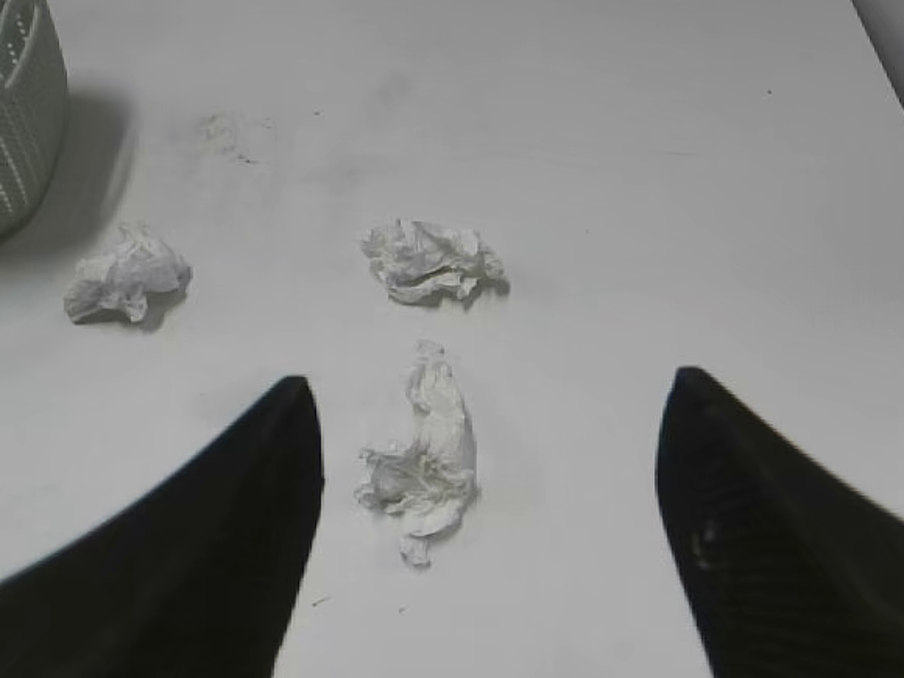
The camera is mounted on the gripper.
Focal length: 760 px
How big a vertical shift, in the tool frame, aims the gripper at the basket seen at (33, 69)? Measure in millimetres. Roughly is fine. 13mm up
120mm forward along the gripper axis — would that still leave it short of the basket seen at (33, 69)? Yes
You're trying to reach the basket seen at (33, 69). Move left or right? Left
